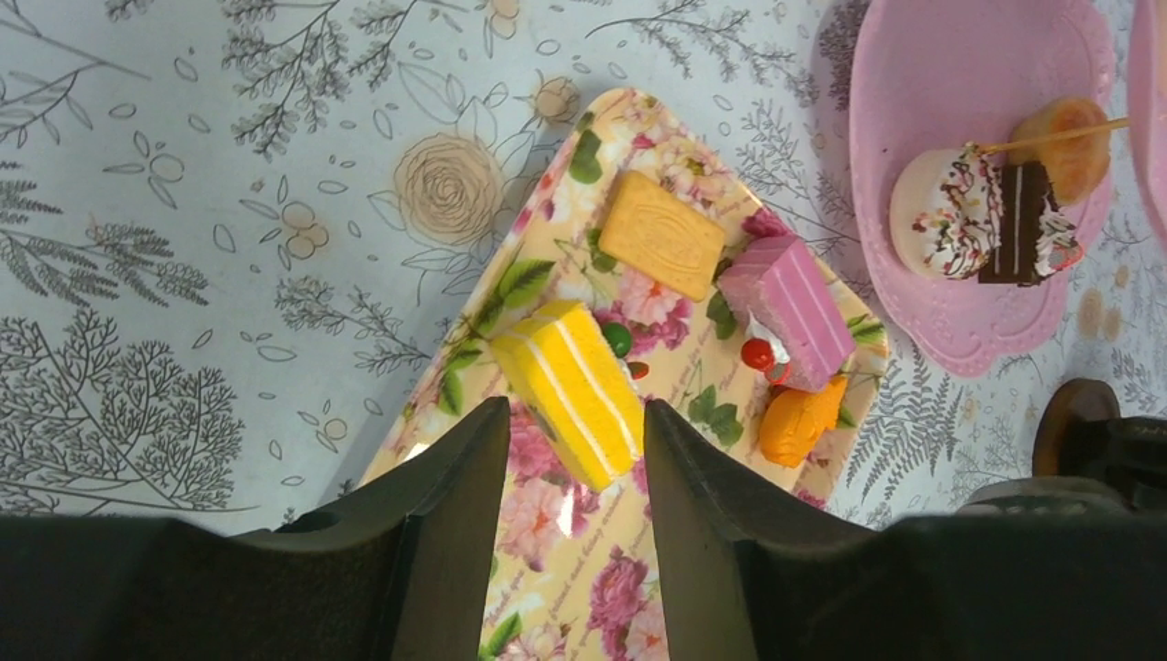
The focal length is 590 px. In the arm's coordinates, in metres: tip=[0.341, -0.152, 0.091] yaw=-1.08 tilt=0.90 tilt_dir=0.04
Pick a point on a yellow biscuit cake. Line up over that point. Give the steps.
Yellow biscuit cake: pixel (552, 351)
Going straight down, the gripper lands at: (475, 370)
Error right in the picture ≈ 0.017 m
Error up in the picture ≈ 0.009 m
Picture right, in the arm's axes = (cos(yaw), sin(yaw)) = (cos(-1.08), sin(-1.08)) = (0.471, -0.882)
Picture up, in the arm's axes = (-sin(yaw), cos(yaw)) = (0.882, 0.471)
Move = error right * picture right + error up * picture up = 0.017 * (0.471, -0.882) + 0.009 * (0.882, 0.471) = (0.016, -0.011) m
Target = tip + move = (0.341, -0.152) + (0.016, -0.011) = (0.357, -0.163) m
Length of the move = sqrt(0.016^2 + (-0.011)^2) = 0.019 m
Lined up before the move (within 0.02 m)? 0.019 < 0.02, so yes
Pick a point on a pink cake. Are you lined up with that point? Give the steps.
Pink cake: pixel (771, 282)
Going straight down, the gripper lands at: (475, 370)
Error right in the picture ≈ 0.117 m
Error up in the picture ≈ 0.033 m
Picture right, in the arm's axes = (cos(yaw), sin(yaw)) = (cos(-1.08), sin(-1.08)) = (0.471, -0.882)
Picture up, in the arm's axes = (-sin(yaw), cos(yaw)) = (0.882, 0.471)
Move = error right * picture right + error up * picture up = 0.117 * (0.471, -0.882) + 0.033 * (0.882, 0.471) = (0.084, -0.088) m
Target = tip + move = (0.341, -0.152) + (0.084, -0.088) = (0.425, -0.240) m
Length of the move = sqrt(0.084^2 + (-0.088)^2) = 0.122 m
Lined up (within 0.02 m)? 0.122 >= 0.02, so no
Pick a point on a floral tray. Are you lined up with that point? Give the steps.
Floral tray: pixel (573, 598)
Going straight down, the gripper lands at: (475, 370)
Error right in the picture ≈ 0.040 m
Error up in the picture ≈ -0.100 m
Picture right, in the arm's axes = (cos(yaw), sin(yaw)) = (cos(-1.08), sin(-1.08)) = (0.471, -0.882)
Picture up, in the arm's axes = (-sin(yaw), cos(yaw)) = (0.882, 0.471)
Move = error right * picture right + error up * picture up = 0.040 * (0.471, -0.882) + (-0.100) * (0.882, 0.471) = (-0.069, -0.082) m
Target = tip + move = (0.341, -0.152) + (-0.069, -0.082) = (0.272, -0.234) m
Length of the move = sqrt((-0.069)^2 + (-0.082)^2) = 0.107 m
Lined up (within 0.02 m)? 0.107 >= 0.02, so no
